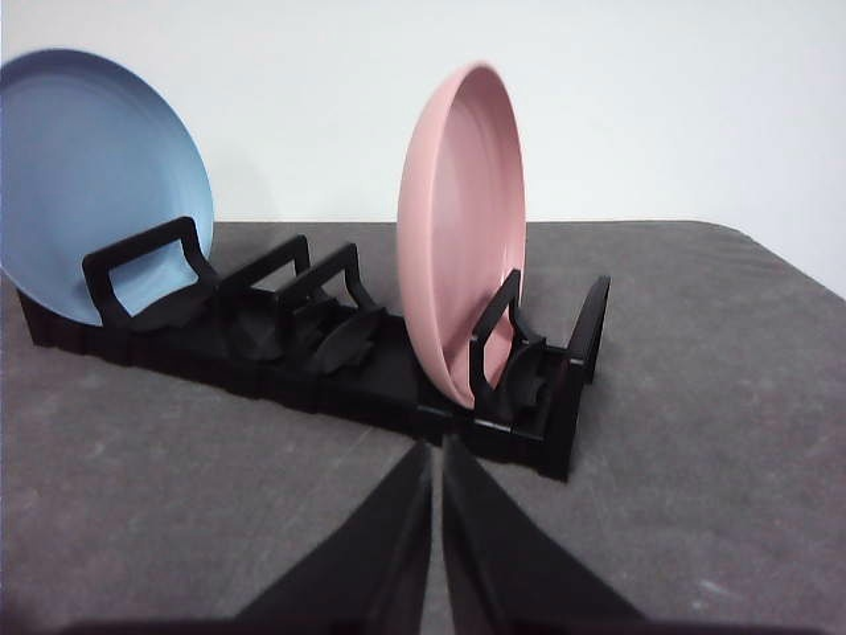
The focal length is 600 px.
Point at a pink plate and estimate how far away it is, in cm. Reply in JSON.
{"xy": [463, 205], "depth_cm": 39.1}
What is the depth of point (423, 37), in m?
0.645
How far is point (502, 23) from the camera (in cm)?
64.4
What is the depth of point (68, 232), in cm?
43.5
